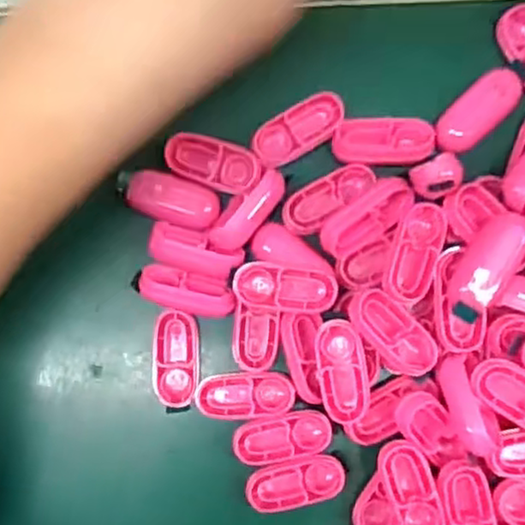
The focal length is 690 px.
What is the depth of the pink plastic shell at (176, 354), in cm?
24.1
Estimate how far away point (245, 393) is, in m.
0.24
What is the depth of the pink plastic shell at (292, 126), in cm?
24.1
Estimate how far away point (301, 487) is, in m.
0.24
